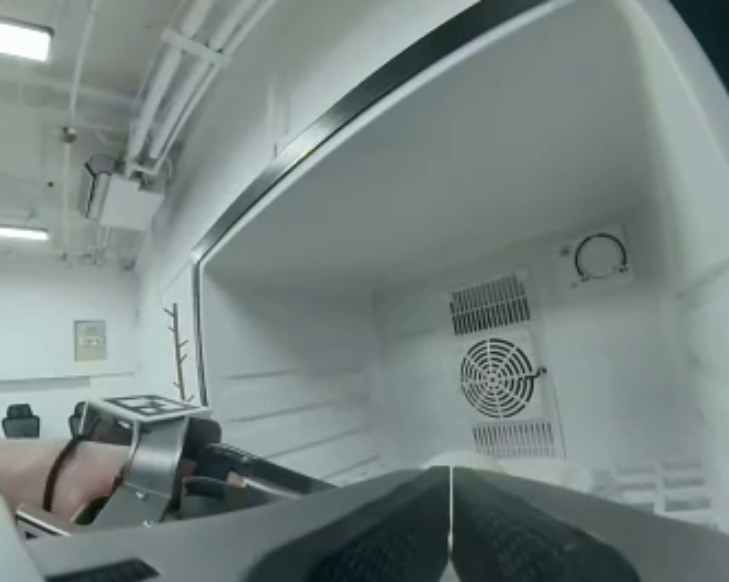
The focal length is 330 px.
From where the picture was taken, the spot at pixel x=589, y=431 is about 23.0 cm away.
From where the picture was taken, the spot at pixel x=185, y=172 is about 293.6 cm away.
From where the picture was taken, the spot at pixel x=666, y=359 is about 18.8 cm away.
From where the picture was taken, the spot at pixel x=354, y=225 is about 25.5 cm away.
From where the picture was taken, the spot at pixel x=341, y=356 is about 39.8 cm away.
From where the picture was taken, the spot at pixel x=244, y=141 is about 201.3 cm away.
